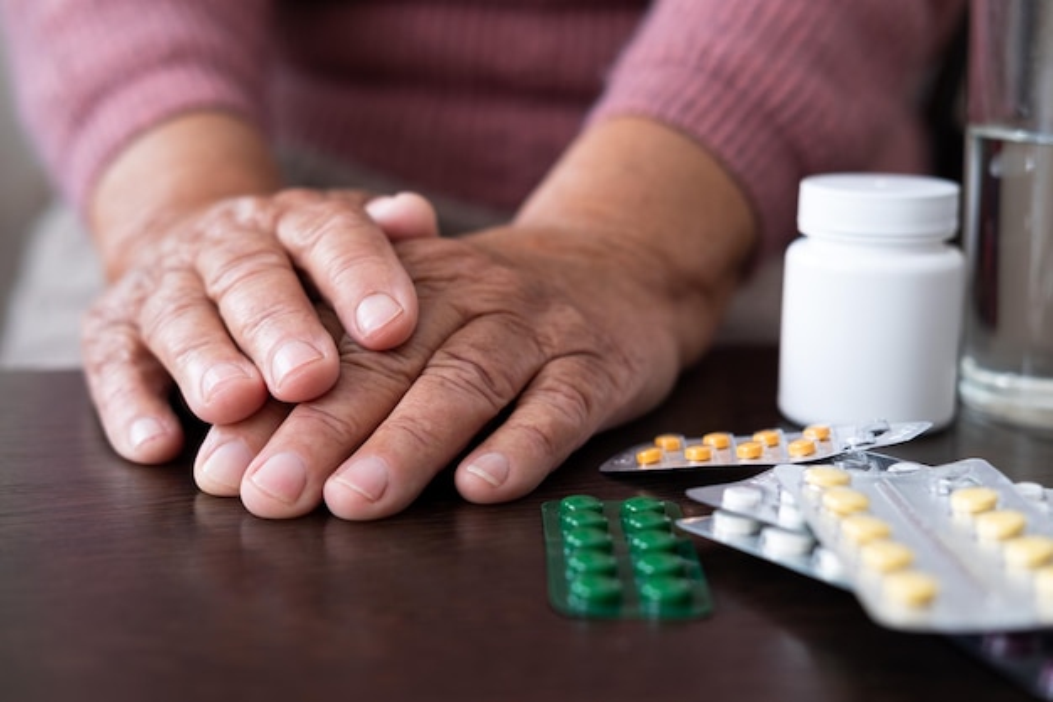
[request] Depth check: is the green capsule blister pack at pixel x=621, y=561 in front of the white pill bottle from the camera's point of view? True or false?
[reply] True
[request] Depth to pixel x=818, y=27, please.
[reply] Somewhere near 0.629 meters.
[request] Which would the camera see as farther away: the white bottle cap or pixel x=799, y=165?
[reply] pixel x=799, y=165
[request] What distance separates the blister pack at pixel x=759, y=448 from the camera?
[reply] Looks like 0.459 meters.
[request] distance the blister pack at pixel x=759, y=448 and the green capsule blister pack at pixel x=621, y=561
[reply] They're about 0.069 meters apart.
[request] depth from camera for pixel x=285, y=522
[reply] I'd estimate 0.439 meters.
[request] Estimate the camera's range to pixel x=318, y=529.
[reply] That's 0.434 meters.
